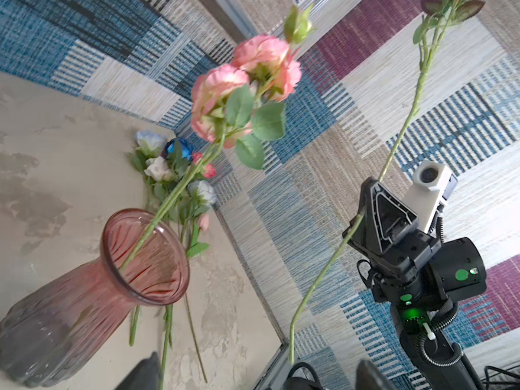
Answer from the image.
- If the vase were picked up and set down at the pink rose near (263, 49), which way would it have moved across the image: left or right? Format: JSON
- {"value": "right"}
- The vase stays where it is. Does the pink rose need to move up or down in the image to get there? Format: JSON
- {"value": "down"}
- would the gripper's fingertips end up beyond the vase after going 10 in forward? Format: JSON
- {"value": true}
